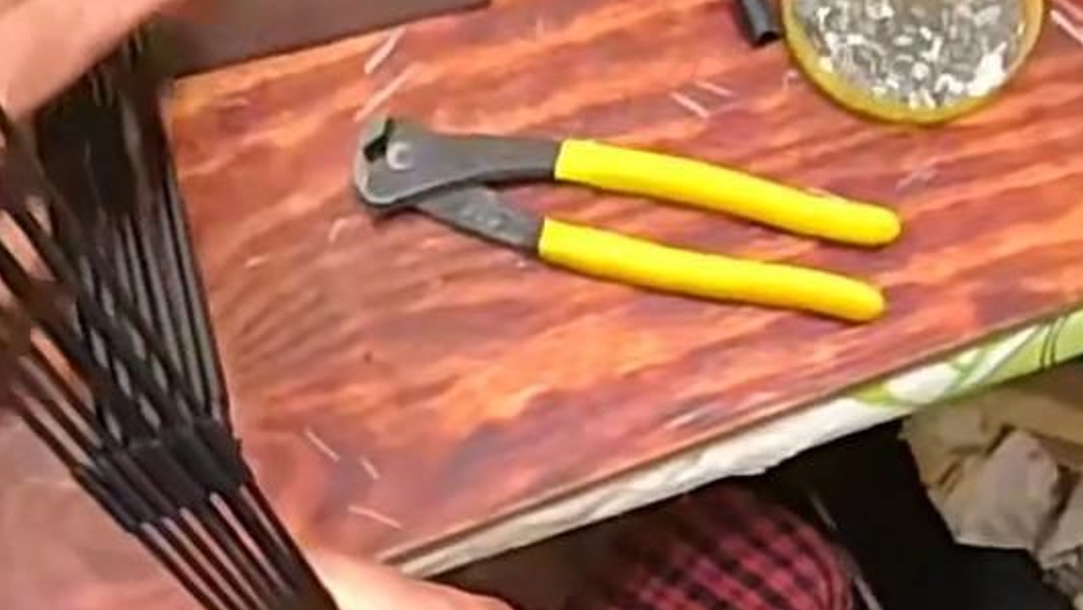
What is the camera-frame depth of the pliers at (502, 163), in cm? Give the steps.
Edge pixels: (357, 145), (894, 242)
True size parallel to the image plane ≈ 16.9 cm
Size in the image = √((894 - 357)² + (242 - 145)²) = 546 px
Focal length ≈ 1380 px
Distance = focal length · true size / size in the image = 1380 · 16.9 / 546 = 42.7 cm
